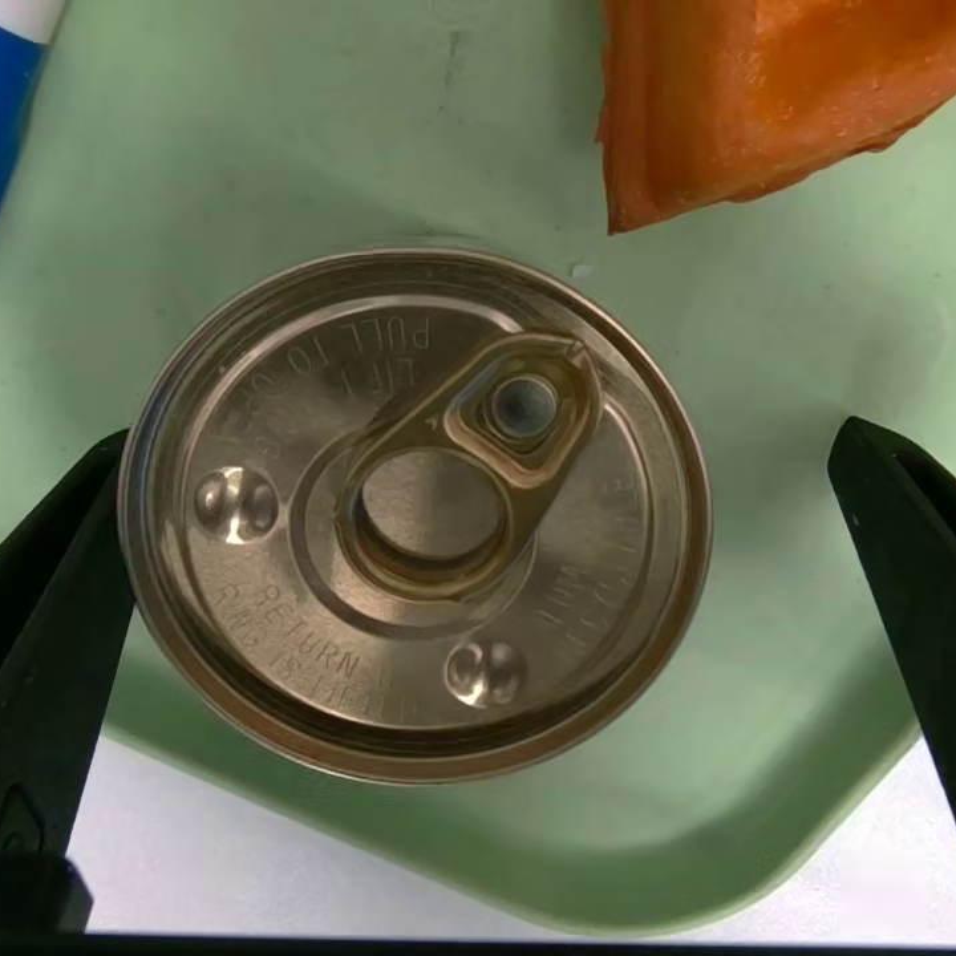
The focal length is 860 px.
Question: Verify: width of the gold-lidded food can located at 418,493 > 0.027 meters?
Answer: Yes

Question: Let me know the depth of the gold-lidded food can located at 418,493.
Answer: 9.8 centimeters

